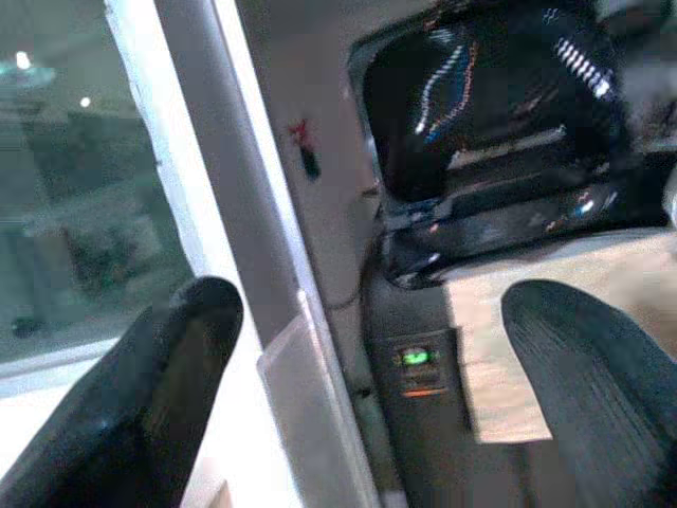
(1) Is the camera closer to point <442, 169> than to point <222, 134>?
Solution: no
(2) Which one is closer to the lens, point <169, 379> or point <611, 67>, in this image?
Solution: point <169, 379>
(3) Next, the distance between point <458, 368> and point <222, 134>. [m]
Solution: around 0.325 m
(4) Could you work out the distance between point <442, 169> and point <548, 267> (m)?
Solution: around 0.401 m
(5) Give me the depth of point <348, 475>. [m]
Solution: around 0.419 m
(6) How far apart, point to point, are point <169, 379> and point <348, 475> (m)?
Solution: around 0.406 m
